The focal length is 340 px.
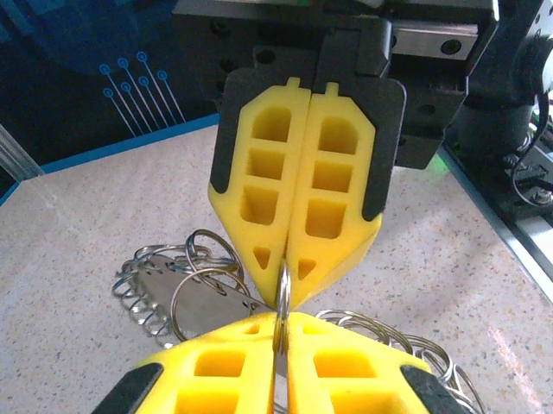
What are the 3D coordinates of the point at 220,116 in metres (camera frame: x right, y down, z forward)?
(-0.016, -0.026, 0.099)

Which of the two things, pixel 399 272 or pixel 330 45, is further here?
pixel 399 272

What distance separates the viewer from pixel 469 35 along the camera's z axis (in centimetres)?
10.1

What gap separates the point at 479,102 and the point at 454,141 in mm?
68

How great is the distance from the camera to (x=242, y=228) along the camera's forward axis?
96 mm

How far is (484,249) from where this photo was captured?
280 millimetres

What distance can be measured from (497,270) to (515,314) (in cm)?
3.8

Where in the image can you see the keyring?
[138,297]

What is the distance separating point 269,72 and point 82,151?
72.7 centimetres

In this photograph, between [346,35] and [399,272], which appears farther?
[399,272]

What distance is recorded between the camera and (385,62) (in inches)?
3.68

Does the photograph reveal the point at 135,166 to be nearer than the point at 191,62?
No

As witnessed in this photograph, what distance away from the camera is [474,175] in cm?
33.3

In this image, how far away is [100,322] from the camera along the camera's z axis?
0.337 meters

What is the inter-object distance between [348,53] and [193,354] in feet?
0.285

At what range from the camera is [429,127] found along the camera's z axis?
13.2cm

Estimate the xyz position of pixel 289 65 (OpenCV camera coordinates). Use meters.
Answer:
(0.004, -0.042, 0.100)

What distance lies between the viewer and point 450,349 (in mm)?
231
